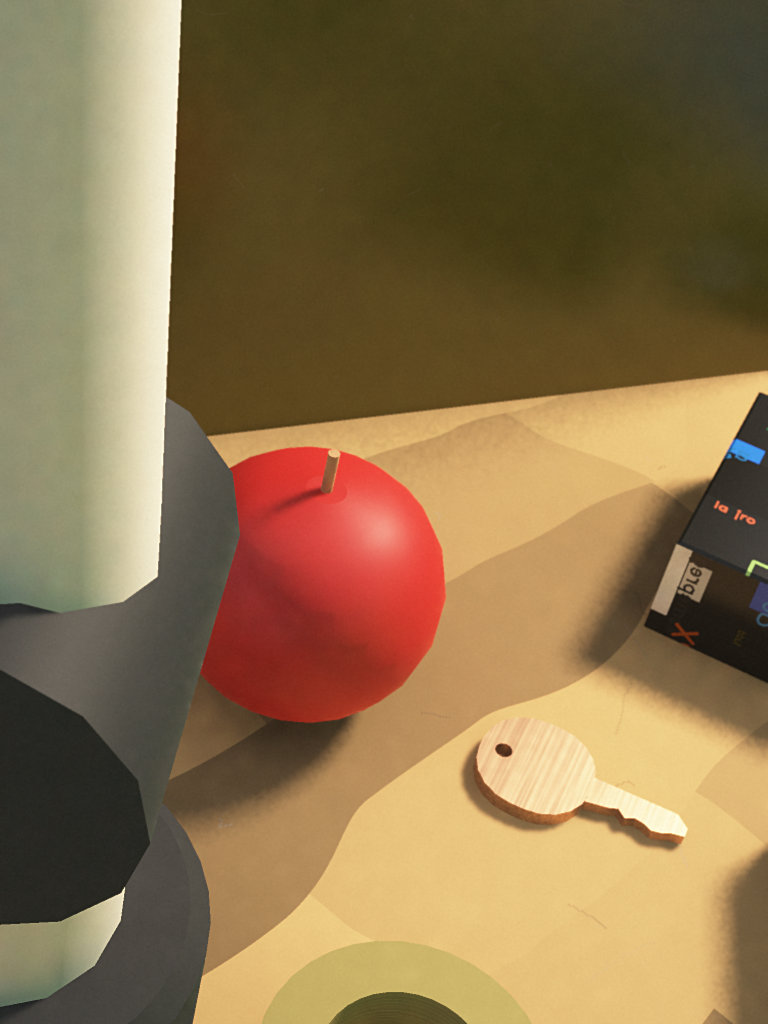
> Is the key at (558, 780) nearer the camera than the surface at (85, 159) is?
No.
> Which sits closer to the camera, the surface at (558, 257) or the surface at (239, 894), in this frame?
The surface at (239, 894).
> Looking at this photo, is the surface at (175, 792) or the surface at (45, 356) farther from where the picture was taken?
The surface at (175, 792).
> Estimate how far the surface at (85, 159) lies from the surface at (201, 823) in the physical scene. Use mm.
Roughly 208 mm.
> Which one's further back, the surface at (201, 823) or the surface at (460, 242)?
The surface at (460, 242).
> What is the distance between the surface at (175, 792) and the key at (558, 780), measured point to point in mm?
Roughly 84 mm.
